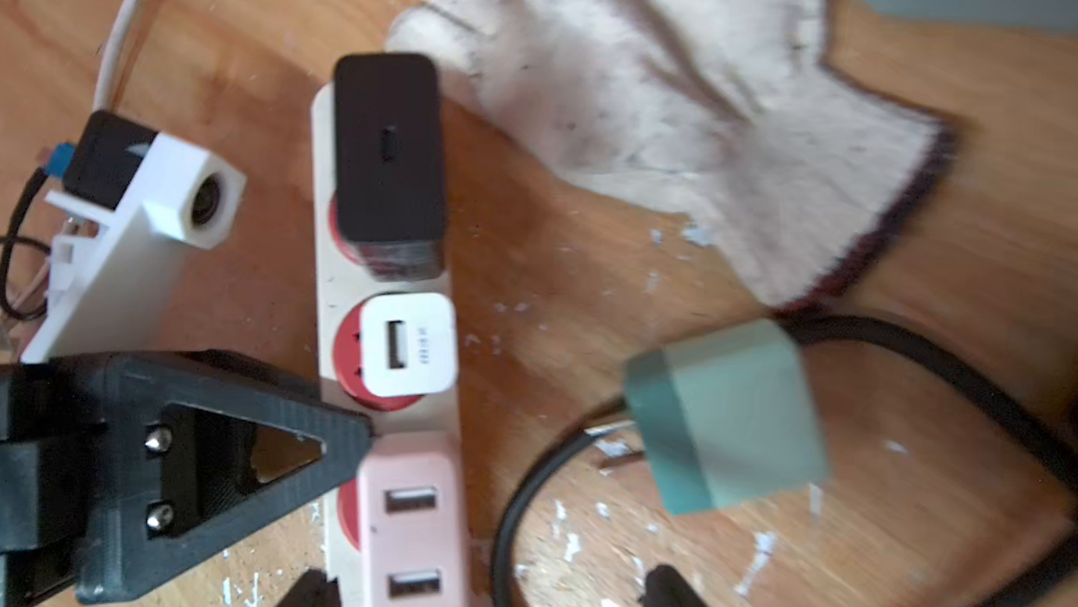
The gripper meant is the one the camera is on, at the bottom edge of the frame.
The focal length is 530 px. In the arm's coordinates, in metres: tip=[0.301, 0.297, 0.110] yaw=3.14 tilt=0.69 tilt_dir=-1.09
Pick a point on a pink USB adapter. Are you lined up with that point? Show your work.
Pink USB adapter: pixel (412, 531)
Going straight down, the gripper lands at: (590, 490)
Error right in the image ≈ -0.029 m
Error up in the image ≈ 0.002 m
Image right, in the arm's axes = (cos(yaw), sin(yaw)) = (cos(3.14), sin(3.14)) = (-1.000, 0.002)
Image up, in the arm's axes = (-sin(yaw), cos(yaw)) = (-0.002, -1.000)
Move = error right · image right + error up · image up = -0.029 · (-1.000, 0.002) + 0.002 · (-0.002, -1.000) = (0.029, -0.002) m
New position = tip + move = (0.301, 0.297) + (0.029, -0.002) = (0.330, 0.295) m
Distance to move = √(0.029² + (-0.002)²) = 0.029 m
Lined up (within 0.02 m)? 0.029 ≥ 0.02, so no
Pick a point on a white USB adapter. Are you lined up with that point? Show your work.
White USB adapter: pixel (407, 342)
Going straight down, the gripper lands at: (590, 490)
Error right in the image ≈ -0.036 m
Error up in the image ≈ 0.045 m
Image right, in the arm's axes = (cos(yaw), sin(yaw)) = (cos(3.14), sin(3.14)) = (-1.000, 0.002)
Image up, in the arm's axes = (-sin(yaw), cos(yaw)) = (-0.002, -1.000)
Move = error right · image right + error up · image up = -0.036 · (-1.000, 0.002) + 0.045 · (-0.002, -1.000) = (0.036, -0.045) m
New position = tip + move = (0.301, 0.297) + (0.036, -0.045) = (0.337, 0.252) m
Distance to move = √(0.036² + (-0.045)²) = 0.058 m
Lined up (within 0.02 m)? 0.058 ≥ 0.02, so no
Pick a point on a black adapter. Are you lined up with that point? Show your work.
Black adapter: pixel (391, 155)
Going straight down, the gripper lands at: (590, 490)
Error right in the image ≈ -0.033 m
Error up in the image ≈ 0.088 m
Image right, in the arm's axes = (cos(yaw), sin(yaw)) = (cos(3.14), sin(3.14)) = (-1.000, 0.002)
Image up, in the arm's axes = (-sin(yaw), cos(yaw)) = (-0.002, -1.000)
Move = error right · image right + error up · image up = -0.033 · (-1.000, 0.002) + 0.088 · (-0.002, -1.000) = (0.033, -0.088) m
New position = tip + move = (0.301, 0.297) + (0.033, -0.088) = (0.334, 0.209) m
Distance to move = √(0.033² + (-0.088)²) = 0.094 m
Lined up (within 0.02 m)? 0.094 ≥ 0.02, so no
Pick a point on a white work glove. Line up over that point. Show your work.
White work glove: pixel (629, 43)
Going straight down, the gripper lands at: (590, 490)
Error right in the image ≈ 0.021 m
Error up in the image ≈ 0.138 m
Image right, in the arm's axes = (cos(yaw), sin(yaw)) = (cos(3.14), sin(3.14)) = (-1.000, 0.002)
Image up, in the arm's axes = (-sin(yaw), cos(yaw)) = (-0.002, -1.000)
Move = error right · image right + error up · image up = 0.021 · (-1.000, 0.002) + 0.138 · (-0.002, -1.000) = (-0.021, -0.138) m
New position = tip + move = (0.301, 0.297) + (-0.021, -0.138) = (0.280, 0.159) m
Distance to move = √((-0.021)² + (-0.138)²) = 0.140 m
Lined up already (within 0.02 m)? 0.140 ≥ 0.02, so no
